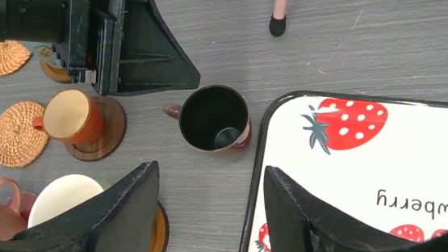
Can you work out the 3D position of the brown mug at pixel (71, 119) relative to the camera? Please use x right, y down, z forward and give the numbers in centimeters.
[-16.5, -1.6, 39.9]

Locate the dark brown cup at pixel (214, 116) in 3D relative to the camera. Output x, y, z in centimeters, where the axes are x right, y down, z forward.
[-0.1, -1.8, 37.9]

